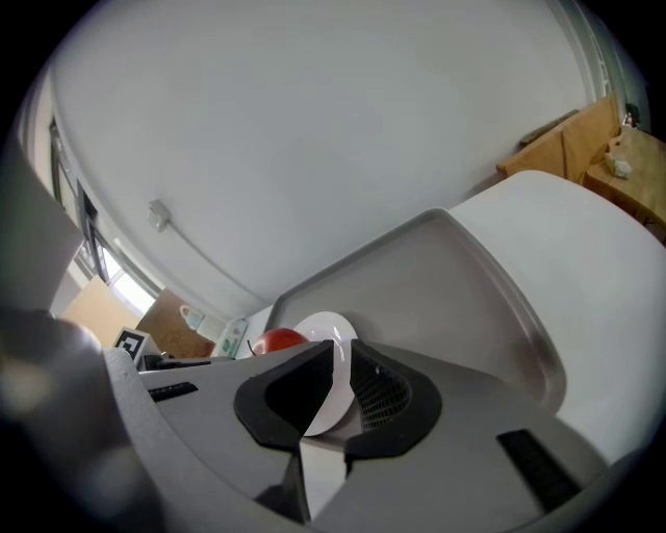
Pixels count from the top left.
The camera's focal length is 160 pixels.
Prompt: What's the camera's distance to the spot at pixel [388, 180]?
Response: 334 millimeters

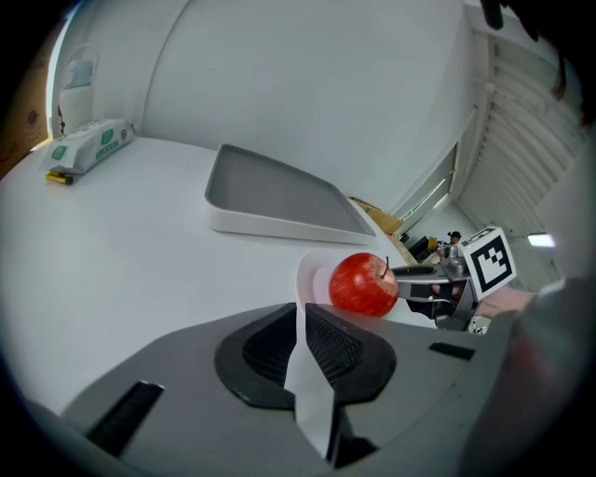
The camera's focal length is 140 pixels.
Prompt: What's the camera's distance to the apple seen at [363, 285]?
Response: 123 millimeters

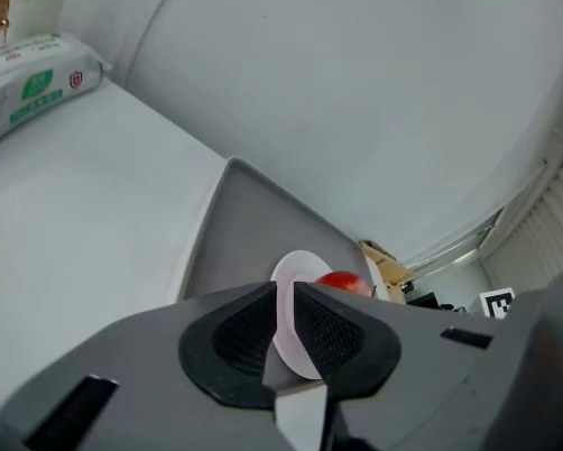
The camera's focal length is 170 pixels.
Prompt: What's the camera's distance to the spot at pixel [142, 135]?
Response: 159 millimeters

